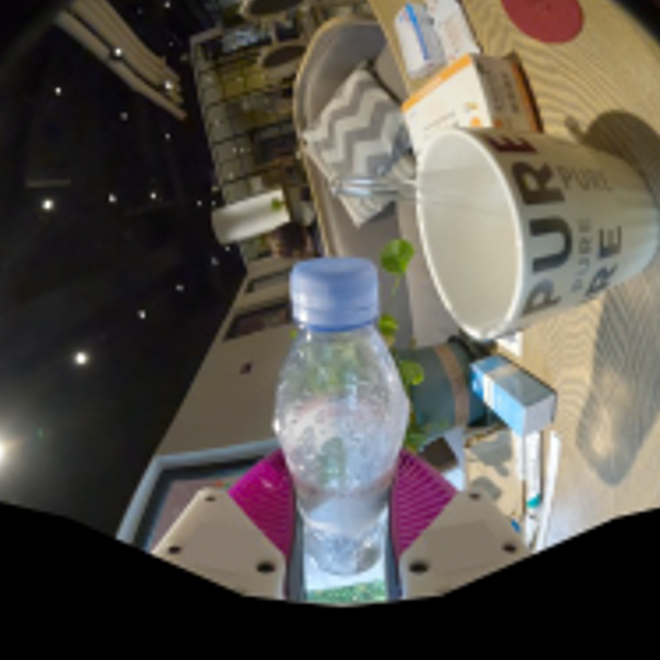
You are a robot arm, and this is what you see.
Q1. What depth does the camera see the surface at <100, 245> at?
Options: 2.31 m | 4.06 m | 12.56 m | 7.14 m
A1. 2.31 m

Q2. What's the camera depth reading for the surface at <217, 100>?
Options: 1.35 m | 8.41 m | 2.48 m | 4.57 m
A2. 4.57 m

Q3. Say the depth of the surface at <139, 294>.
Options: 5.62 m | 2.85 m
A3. 2.85 m

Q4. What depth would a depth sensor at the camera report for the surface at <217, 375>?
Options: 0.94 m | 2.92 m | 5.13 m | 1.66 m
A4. 2.92 m

